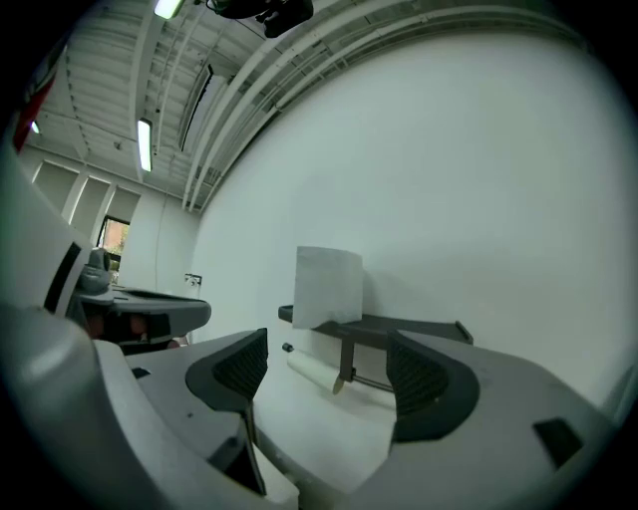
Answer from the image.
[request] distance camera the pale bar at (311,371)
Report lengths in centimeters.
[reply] 22.1 centimeters
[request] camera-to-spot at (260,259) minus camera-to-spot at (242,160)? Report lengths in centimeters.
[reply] -92.1 centimeters
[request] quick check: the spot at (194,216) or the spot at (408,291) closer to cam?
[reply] the spot at (408,291)
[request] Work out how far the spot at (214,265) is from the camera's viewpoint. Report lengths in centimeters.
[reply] 104.4 centimeters
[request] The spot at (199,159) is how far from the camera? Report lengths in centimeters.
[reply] 163.7 centimeters
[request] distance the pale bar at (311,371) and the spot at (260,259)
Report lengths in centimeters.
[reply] 42.9 centimeters
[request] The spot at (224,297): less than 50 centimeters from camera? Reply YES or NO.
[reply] NO
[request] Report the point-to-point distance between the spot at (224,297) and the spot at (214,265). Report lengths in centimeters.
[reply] 45.2 centimeters
